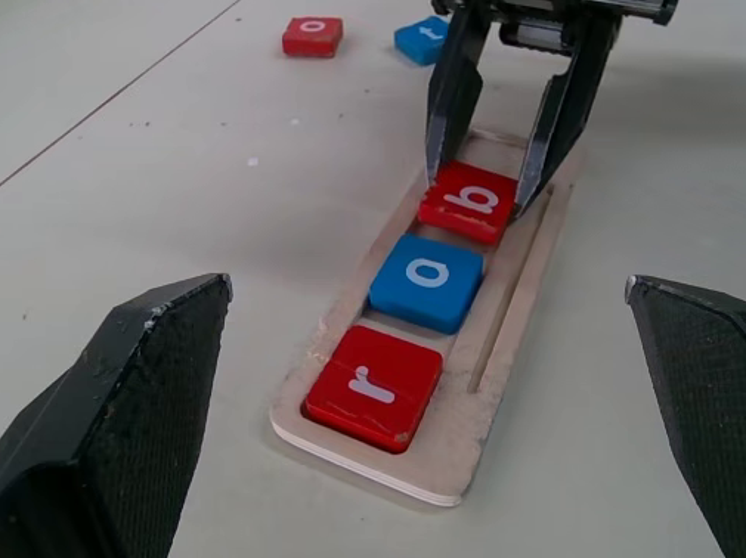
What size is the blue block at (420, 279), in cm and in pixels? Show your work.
Actual size ~ 3.3 cm
Edge pixels: (382, 267), (473, 297)
Size in pixels = sqrt((473 - 382)**2 + (297 - 267)**2) = 96 px
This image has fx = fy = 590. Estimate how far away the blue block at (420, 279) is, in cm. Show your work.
Distance from the camera = focal length * actual size / size in pixels = 590 * 3.3 / 96 = 20.3 cm
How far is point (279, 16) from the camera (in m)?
0.376
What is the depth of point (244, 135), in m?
0.280
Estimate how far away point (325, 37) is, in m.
0.329
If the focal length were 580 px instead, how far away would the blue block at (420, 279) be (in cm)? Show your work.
Distance from the camera = focal length * actual size / size in pixels = 580 * 3.3 / 96 = 19.9 cm
